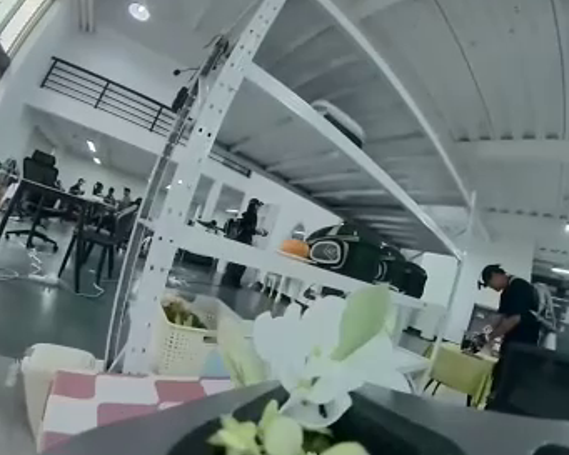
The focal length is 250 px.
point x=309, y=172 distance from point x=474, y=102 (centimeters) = 203
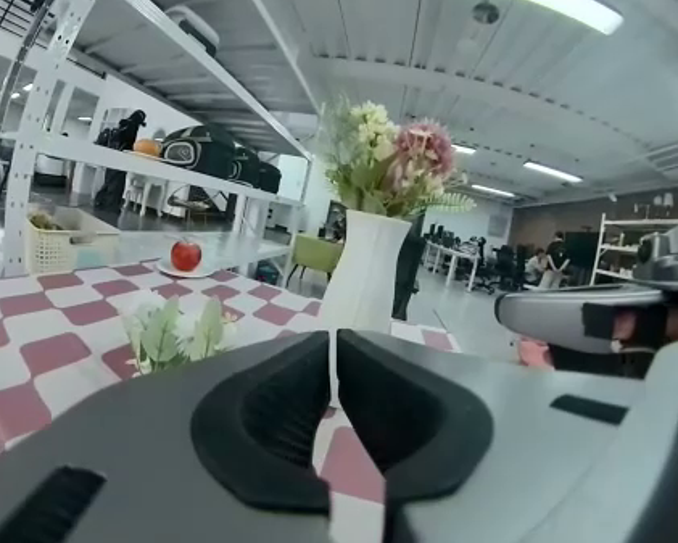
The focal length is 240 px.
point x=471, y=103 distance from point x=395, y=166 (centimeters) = 369
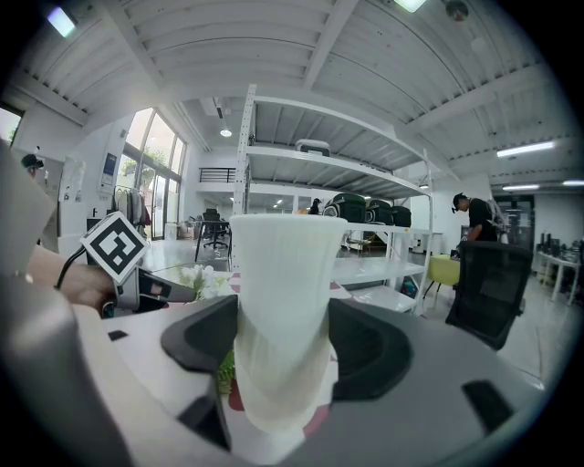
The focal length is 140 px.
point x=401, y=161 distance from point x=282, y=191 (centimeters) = 540
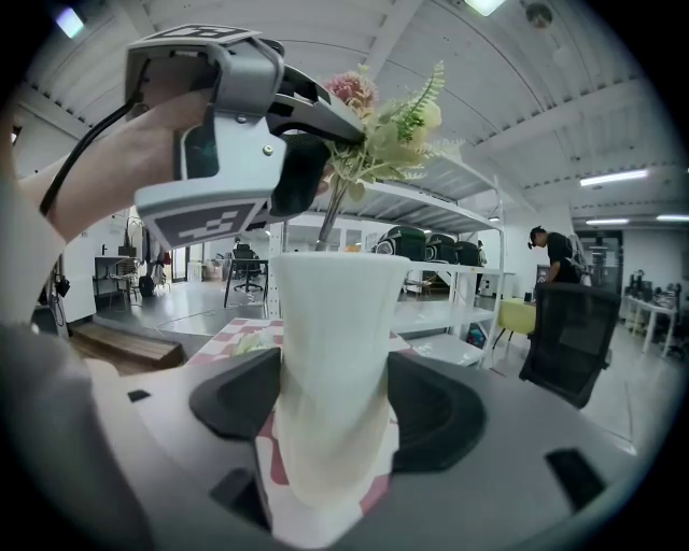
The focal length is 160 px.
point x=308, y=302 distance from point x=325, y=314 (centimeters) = 1
